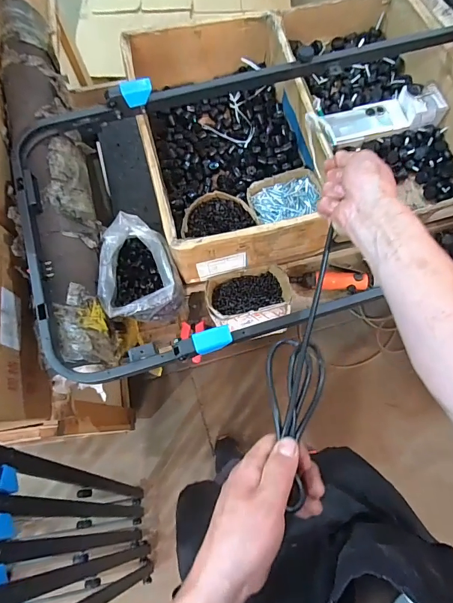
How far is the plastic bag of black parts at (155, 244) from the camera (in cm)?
76.4
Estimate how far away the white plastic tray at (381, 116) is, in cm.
87.8
